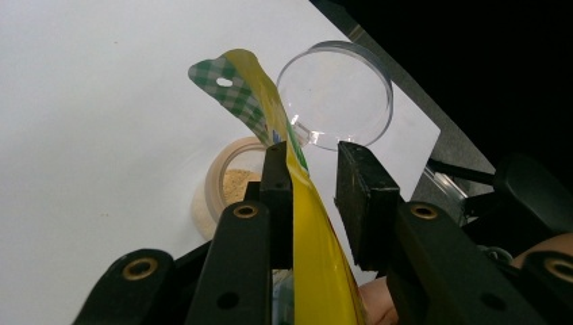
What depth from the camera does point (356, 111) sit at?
0.201 meters

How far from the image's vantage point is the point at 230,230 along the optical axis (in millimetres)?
67

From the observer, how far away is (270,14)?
398 millimetres

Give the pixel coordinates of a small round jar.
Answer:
[226,194]

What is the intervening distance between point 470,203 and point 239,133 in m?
1.422

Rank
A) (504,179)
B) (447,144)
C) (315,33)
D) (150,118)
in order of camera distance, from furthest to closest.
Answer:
(447,144), (315,33), (504,179), (150,118)

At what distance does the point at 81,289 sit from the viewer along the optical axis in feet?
0.741

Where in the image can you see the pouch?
[311, 224]

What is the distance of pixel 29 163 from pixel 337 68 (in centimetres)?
25.4

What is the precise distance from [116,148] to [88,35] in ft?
0.398

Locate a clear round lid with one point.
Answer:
[338,92]

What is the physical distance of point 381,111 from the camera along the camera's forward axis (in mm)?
191

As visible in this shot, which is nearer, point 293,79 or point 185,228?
point 293,79

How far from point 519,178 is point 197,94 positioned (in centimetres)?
39.5

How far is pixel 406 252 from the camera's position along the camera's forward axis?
70 millimetres

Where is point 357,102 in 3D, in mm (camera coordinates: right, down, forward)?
(48, -41, 197)

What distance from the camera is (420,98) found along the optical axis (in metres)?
1.390

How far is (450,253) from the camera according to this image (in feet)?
0.198

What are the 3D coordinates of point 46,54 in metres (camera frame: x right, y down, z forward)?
(-0.220, -0.099, 0.267)

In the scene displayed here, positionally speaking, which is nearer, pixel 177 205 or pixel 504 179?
pixel 177 205
